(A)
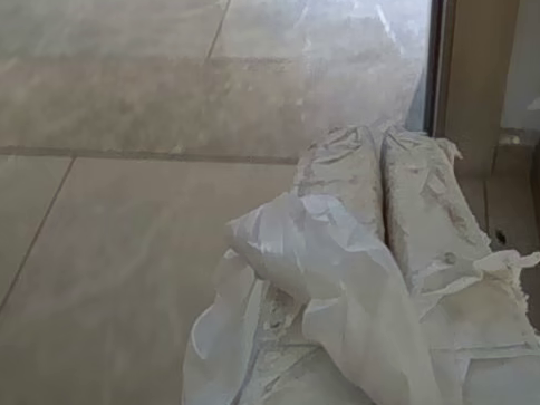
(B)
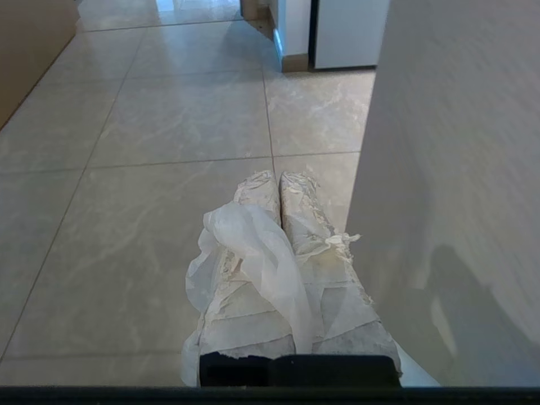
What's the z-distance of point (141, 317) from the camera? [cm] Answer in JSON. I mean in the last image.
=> {"answer_cm": 79.0}
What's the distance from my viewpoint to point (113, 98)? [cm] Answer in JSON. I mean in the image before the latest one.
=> {"answer_cm": 122.4}
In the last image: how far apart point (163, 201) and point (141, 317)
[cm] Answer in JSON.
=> {"answer_cm": 36.3}
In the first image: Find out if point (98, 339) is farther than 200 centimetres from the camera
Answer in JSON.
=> {"answer": false}
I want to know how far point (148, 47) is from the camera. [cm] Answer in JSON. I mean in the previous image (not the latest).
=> {"answer_cm": 132.1}
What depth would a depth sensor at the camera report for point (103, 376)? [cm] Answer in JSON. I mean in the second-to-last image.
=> {"answer_cm": 86.1}
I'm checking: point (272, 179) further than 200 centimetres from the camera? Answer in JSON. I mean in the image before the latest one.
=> {"answer": false}
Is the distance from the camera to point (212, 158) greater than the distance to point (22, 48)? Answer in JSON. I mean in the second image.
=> {"answer": false}
